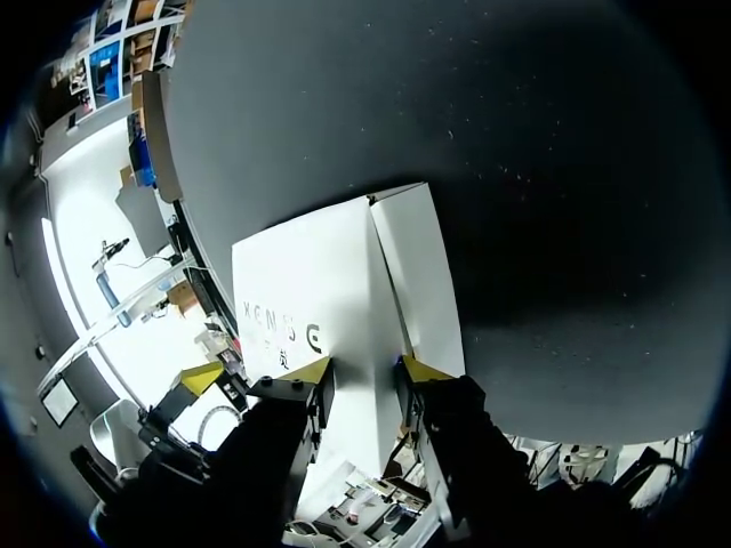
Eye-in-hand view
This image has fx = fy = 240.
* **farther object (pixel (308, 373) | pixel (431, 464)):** pixel (308, 373)
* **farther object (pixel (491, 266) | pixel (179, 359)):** pixel (179, 359)
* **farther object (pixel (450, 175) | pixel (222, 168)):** pixel (222, 168)
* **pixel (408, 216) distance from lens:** 9.5 cm
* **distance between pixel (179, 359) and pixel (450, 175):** 364.5 cm
